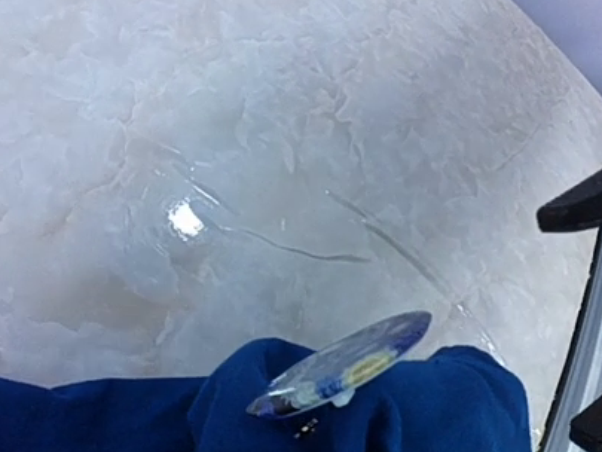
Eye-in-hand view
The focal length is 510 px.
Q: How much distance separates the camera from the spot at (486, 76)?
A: 0.407 metres.
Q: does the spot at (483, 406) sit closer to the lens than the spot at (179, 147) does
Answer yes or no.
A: Yes.
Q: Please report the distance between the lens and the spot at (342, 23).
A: 0.346 metres.
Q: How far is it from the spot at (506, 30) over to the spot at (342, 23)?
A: 0.232 metres.
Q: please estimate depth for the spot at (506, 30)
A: 0.480 metres.
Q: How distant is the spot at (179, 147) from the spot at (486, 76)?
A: 0.285 metres.
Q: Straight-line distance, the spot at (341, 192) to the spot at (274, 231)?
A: 0.049 metres.
